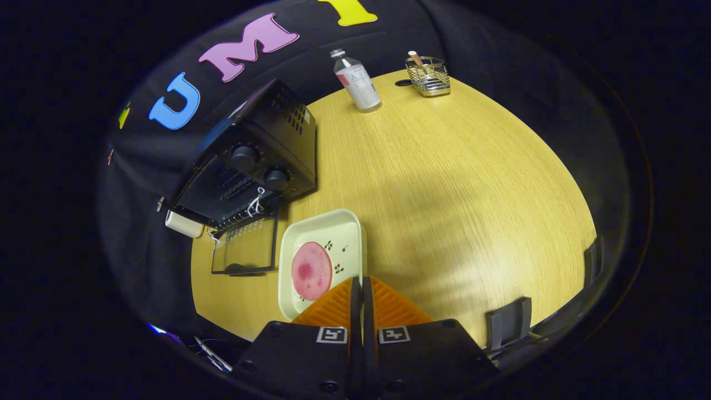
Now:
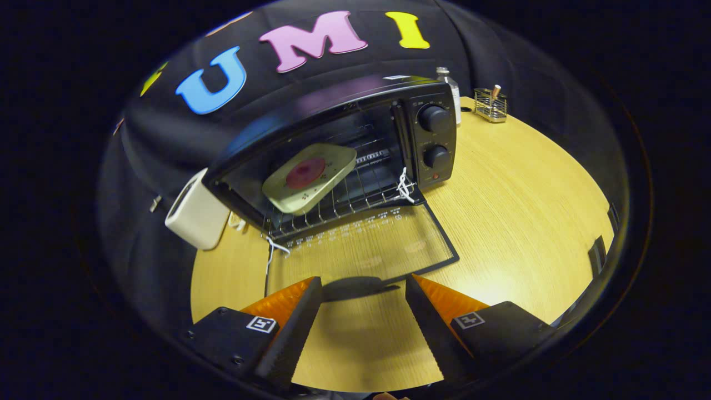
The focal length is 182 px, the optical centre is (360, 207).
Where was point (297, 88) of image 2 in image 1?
[245, 90]
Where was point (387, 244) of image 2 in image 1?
[268, 240]
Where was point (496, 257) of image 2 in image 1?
hidden
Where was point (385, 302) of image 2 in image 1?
[261, 281]
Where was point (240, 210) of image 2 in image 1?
[194, 218]
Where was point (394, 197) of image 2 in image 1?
[258, 210]
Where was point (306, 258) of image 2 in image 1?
[236, 245]
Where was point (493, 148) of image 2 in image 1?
[399, 136]
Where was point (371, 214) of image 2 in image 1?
[267, 214]
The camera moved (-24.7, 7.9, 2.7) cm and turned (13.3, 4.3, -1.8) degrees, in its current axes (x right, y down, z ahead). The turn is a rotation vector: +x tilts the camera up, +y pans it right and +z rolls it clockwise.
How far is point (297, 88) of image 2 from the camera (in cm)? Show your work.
In image 1: (245, 90)
Lens distortion: too large to triangulate
Depth by eye ~ 51.3 cm
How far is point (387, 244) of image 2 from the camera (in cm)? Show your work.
In image 1: (268, 240)
Lens distortion: too large to triangulate
Depth by eye ~ 25.5 cm
